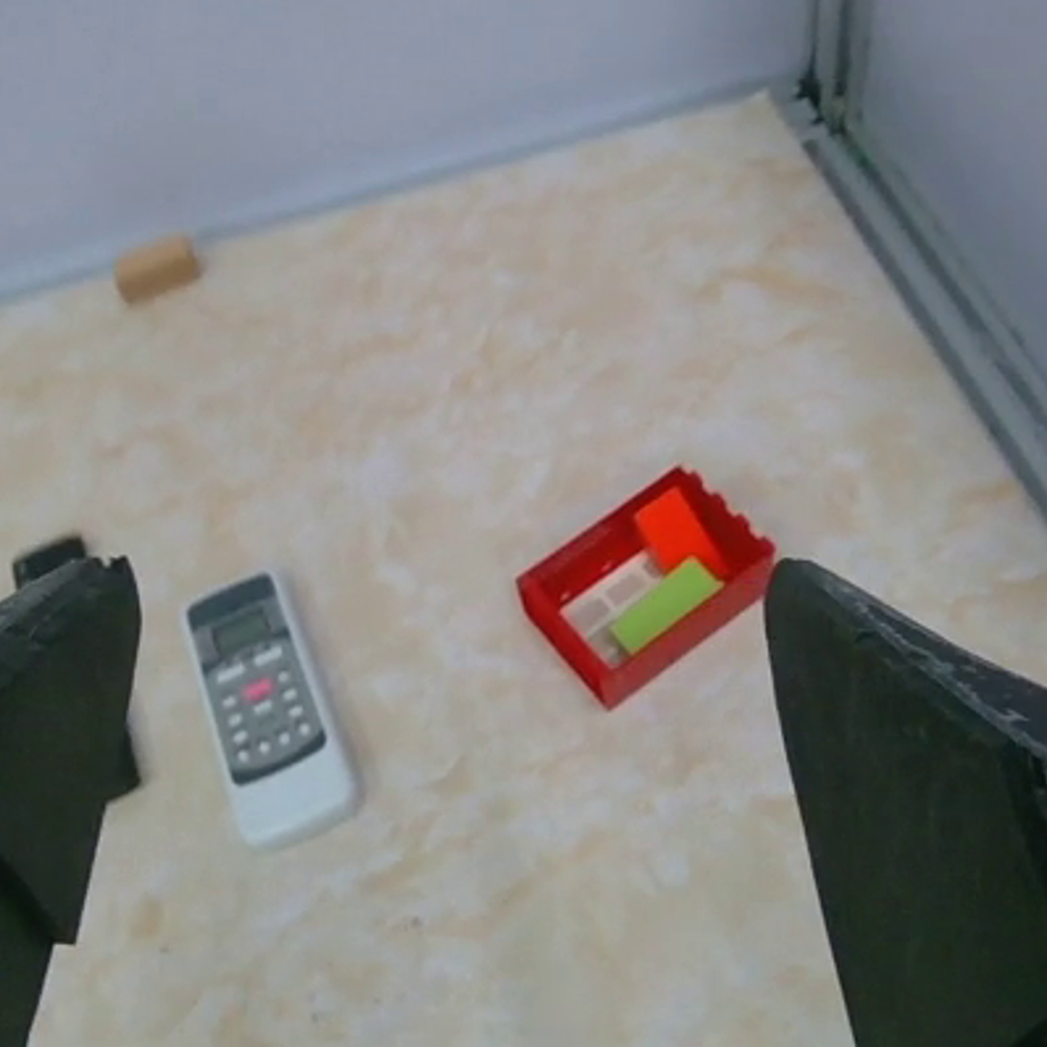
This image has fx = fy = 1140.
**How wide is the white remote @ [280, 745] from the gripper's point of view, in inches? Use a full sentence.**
To grasp the white remote @ [280, 745], the gripper must open about 2.1 in.

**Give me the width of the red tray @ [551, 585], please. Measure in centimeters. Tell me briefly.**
The estimated width of the red tray @ [551, 585] is 7.0 cm.

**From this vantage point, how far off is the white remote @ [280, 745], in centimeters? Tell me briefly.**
The depth of the white remote @ [280, 745] is 50.0 cm.

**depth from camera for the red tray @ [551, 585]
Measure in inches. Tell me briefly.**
The depth of the red tray @ [551, 585] is 20.6 in.

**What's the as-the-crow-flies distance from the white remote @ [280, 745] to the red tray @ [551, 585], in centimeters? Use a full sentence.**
The direct distance between the white remote @ [280, 745] and the red tray @ [551, 585] works out to 14.0 cm.

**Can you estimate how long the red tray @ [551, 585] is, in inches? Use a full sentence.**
In the real world, the longest dimension of the red tray @ [551, 585] is about 4.0 in.

